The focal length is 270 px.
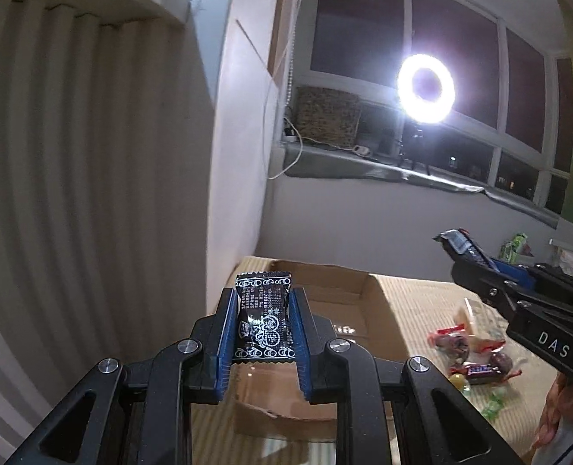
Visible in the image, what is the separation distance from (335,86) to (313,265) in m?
1.349

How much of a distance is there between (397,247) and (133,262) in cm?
89.7

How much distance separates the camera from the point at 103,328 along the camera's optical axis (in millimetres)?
271

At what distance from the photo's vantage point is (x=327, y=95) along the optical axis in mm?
1370

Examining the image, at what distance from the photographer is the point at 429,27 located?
3.891 ft

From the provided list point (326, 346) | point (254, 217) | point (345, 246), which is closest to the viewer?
point (326, 346)

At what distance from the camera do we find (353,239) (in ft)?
3.090

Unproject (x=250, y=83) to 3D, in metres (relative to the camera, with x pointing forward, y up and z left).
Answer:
(0.363, 0.231, 0.051)

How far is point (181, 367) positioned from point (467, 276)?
16.1 cm

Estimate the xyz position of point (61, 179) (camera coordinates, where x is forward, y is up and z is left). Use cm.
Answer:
(18.0, 4.9, 20.9)

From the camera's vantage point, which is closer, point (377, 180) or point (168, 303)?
point (168, 303)

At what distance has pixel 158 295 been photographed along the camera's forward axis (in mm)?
289

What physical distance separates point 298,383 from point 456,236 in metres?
0.215

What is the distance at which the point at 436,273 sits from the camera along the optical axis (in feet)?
3.208

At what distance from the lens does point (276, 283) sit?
0.124 metres

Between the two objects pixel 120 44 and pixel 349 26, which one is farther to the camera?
pixel 349 26

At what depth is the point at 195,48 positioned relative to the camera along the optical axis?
18.4cm

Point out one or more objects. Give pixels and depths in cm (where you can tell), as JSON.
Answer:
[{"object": "dark window", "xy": [454, 48]}, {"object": "black white-printed candy packet", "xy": [264, 316], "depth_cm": 11.1}, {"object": "woven basket", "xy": [326, 115], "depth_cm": 140.0}, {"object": "ring light", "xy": [426, 89]}]
